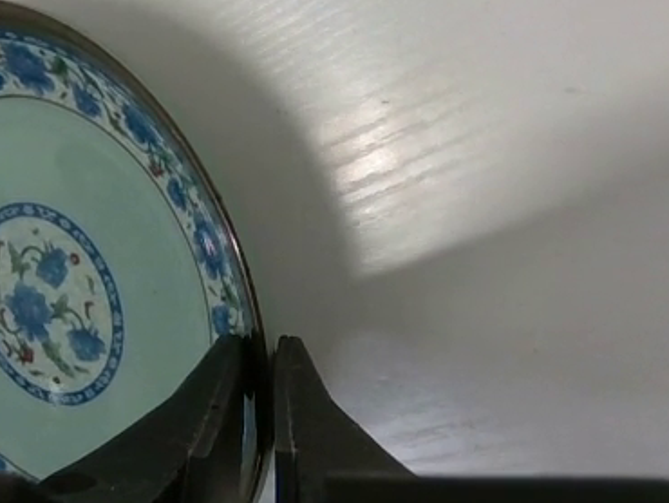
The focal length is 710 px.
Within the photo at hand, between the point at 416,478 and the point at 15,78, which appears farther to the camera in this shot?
the point at 15,78

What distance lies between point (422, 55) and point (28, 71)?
0.091 meters

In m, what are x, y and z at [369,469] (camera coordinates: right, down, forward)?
(0.004, 0.025, 0.080)

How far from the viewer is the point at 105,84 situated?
0.154 meters

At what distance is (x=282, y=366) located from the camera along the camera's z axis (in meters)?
0.122

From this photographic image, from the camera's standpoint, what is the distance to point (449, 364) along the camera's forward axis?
154mm

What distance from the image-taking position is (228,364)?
12.2cm

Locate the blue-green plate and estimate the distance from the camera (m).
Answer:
(2,286), 0.186 m

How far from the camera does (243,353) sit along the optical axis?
0.134 metres

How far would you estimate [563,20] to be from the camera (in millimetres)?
132

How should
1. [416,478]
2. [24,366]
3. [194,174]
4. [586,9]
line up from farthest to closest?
[24,366] > [194,174] > [586,9] > [416,478]

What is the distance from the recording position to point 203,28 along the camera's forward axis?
154 mm

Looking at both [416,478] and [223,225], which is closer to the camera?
[416,478]

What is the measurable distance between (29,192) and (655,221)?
143 mm

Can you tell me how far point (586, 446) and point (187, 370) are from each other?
0.299 feet

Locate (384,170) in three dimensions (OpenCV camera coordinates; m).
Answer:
(0.010, -0.017, 0.149)

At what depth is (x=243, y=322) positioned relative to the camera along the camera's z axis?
0.508 ft

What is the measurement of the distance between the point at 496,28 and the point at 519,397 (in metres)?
0.074
